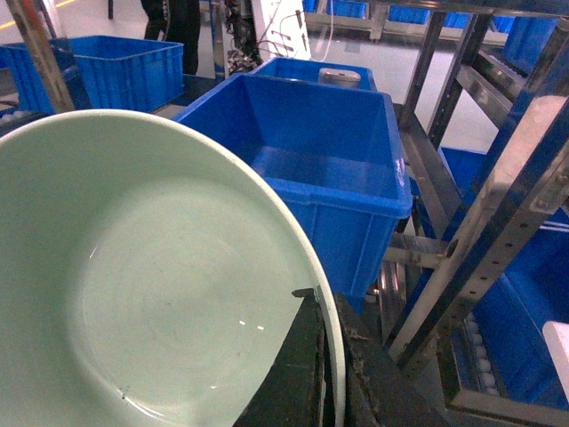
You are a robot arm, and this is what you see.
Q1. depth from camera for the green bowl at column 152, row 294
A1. ~4.9 inches

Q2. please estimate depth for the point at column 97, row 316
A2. ~5.0 inches

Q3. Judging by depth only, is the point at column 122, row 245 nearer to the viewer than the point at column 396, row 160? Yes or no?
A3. yes

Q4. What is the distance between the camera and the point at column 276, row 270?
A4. ~4.3 inches

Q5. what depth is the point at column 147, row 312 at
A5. ~4.9 inches

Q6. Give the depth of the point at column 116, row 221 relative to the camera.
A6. ~4.8 inches

